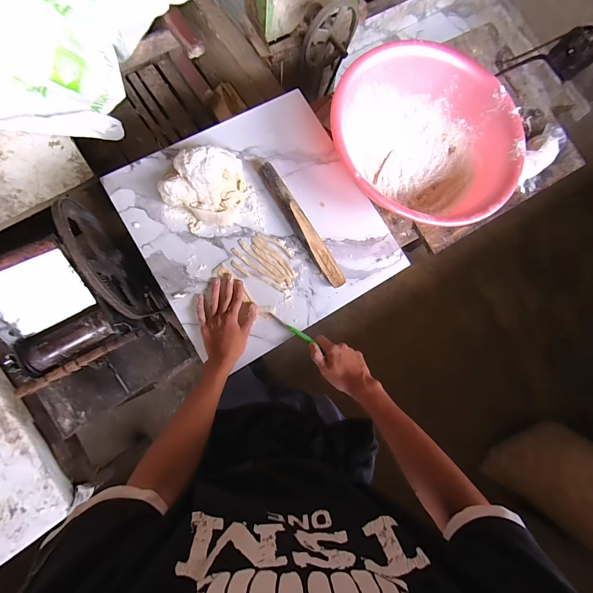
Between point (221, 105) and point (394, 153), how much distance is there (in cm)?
69.0

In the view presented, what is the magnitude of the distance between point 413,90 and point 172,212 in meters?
0.628

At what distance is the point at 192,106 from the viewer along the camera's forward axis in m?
1.067

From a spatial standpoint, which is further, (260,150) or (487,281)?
(487,281)

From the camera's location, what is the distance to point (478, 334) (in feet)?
5.814

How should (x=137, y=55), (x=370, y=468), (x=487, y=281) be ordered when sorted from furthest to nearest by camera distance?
(x=487, y=281) > (x=137, y=55) > (x=370, y=468)

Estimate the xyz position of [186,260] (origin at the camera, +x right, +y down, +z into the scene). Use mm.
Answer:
(-229, -75, 623)

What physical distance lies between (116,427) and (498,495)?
1.614 meters

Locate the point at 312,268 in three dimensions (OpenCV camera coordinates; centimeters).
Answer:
(3.4, -6.0, 65.1)

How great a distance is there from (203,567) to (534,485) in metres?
1.659

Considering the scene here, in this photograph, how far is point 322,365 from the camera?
574 millimetres

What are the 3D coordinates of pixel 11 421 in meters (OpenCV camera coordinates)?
(-0.696, 0.306, 0.733)

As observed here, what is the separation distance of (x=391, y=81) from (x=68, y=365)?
2.976 feet

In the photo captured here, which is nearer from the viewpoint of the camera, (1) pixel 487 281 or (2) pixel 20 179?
(2) pixel 20 179

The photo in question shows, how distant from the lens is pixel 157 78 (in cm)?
108.6

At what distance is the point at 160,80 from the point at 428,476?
1.408m

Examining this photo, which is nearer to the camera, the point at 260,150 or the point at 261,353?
the point at 261,353

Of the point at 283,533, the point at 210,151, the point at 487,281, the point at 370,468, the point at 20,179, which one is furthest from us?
the point at 487,281

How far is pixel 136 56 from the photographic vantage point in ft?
3.114

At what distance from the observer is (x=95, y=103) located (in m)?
0.804

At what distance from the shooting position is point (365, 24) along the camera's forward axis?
1.578 m

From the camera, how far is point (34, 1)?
2.288ft

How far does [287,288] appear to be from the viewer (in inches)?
25.07
